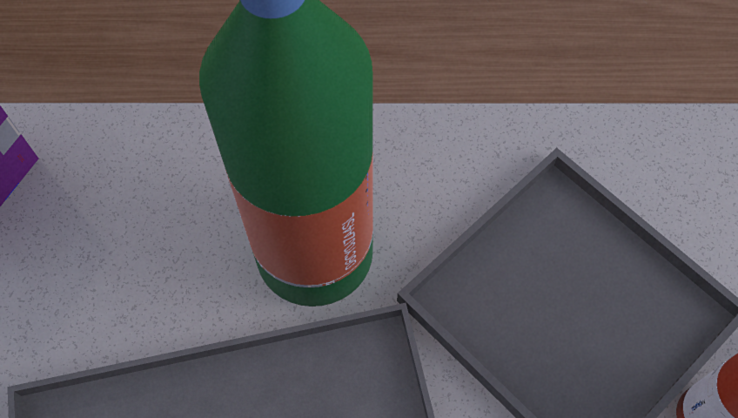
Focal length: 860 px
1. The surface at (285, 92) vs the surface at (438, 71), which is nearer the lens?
surface at (285, 92)
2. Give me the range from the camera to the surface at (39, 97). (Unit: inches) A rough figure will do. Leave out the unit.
58
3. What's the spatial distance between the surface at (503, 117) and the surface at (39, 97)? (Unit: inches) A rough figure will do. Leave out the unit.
41
